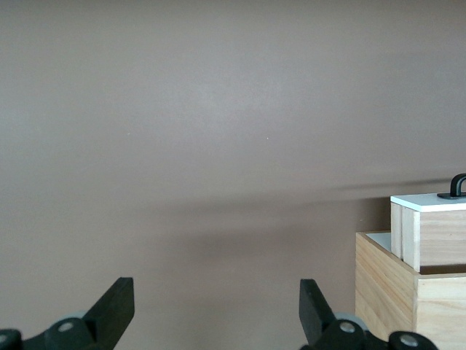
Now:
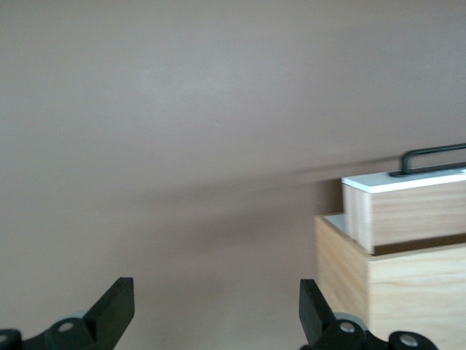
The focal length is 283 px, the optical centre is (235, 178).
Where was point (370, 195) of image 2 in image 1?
[420, 214]
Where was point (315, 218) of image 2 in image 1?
[357, 235]
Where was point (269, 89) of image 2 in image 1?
[320, 107]
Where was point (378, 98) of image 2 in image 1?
[428, 121]
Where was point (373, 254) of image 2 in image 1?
[420, 273]
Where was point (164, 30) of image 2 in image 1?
[228, 49]
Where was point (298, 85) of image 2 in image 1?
[349, 105]
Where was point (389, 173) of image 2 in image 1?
[438, 195]
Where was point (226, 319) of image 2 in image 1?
[260, 326]
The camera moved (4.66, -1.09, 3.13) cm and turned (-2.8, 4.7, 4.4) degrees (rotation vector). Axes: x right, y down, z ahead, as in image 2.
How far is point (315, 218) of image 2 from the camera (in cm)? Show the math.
In image 1: (357, 235)
Lens distortion: small
Corrected for the turn = (357, 235) rotated by (2.8, -4.7, -4.4) degrees = (333, 211)
Parallax in x = 333 - 315 = 18 px
Pixels from centre = 333 - 235 = 98 px
Depth = (focal length * move right - pixels from centre * move ahead) / parallax = (283 * 4.66 - 98 * 3.13) / 18 = (1318.78 - 306.74) / 18 = 1012.04 / 18 = 56.2 cm
